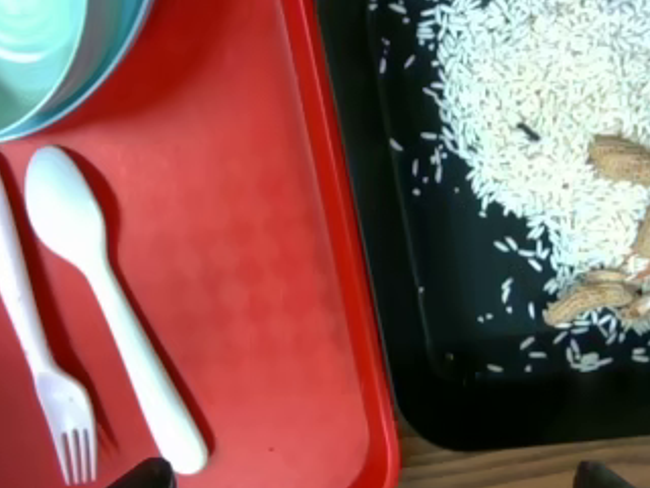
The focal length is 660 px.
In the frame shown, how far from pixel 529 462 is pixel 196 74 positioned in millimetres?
213

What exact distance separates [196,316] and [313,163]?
0.285ft

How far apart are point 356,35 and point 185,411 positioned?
18.0 cm

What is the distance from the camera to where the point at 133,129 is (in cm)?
28.1

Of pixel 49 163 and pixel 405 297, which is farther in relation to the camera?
pixel 49 163

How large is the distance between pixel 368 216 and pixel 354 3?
76 mm

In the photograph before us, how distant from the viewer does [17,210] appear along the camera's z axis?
30.2 cm

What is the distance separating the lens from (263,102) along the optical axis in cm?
26.5

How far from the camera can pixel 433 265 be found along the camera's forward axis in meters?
0.263

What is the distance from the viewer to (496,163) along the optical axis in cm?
24.6

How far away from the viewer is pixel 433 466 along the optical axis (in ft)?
0.939

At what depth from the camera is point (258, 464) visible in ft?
0.995

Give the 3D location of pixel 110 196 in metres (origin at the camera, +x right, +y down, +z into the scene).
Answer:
(-0.091, -0.020, 0.290)

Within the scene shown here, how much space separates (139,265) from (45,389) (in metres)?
0.078

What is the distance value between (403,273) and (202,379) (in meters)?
0.106

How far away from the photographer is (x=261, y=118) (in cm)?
26.7

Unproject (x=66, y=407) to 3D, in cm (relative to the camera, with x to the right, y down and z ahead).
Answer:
(-12.0, 7.6, 31.5)

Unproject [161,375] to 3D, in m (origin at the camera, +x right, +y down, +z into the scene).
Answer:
(-0.073, 0.059, 0.300)

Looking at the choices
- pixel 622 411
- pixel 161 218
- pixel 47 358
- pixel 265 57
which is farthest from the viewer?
pixel 47 358

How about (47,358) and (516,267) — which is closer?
(516,267)

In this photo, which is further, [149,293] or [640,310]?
[149,293]

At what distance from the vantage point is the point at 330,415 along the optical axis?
289mm

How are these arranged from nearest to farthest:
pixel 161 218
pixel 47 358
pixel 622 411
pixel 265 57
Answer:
pixel 622 411 → pixel 265 57 → pixel 161 218 → pixel 47 358
